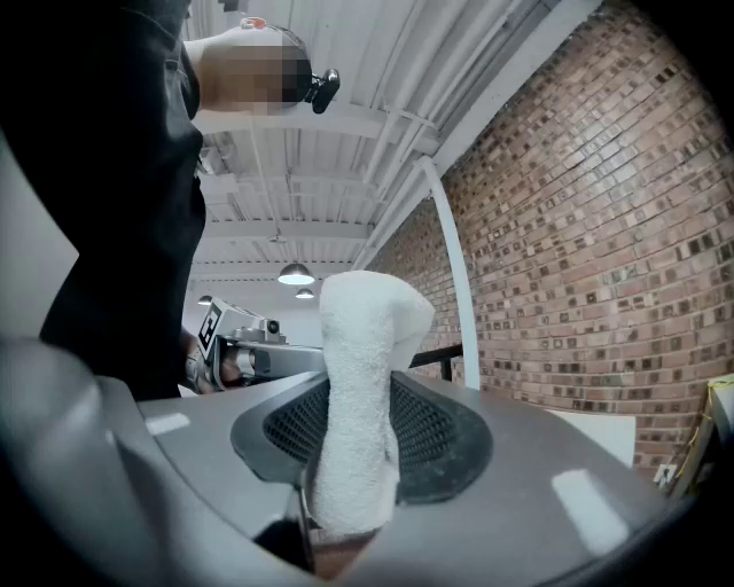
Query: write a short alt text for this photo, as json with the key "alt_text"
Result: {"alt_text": "fisheye view of a gripper holding a white fuzzy cloth, with a person in dark clothes on the left and a brick wall on the right"}
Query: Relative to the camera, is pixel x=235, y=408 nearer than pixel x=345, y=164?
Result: yep
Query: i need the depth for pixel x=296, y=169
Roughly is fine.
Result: 1.6 metres
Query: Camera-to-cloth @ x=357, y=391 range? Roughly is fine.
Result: 0.1 metres
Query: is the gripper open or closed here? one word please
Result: closed
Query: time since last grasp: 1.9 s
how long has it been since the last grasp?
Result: 1.9 seconds
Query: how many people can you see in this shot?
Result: just one
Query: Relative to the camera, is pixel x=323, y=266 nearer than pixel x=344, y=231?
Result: nope
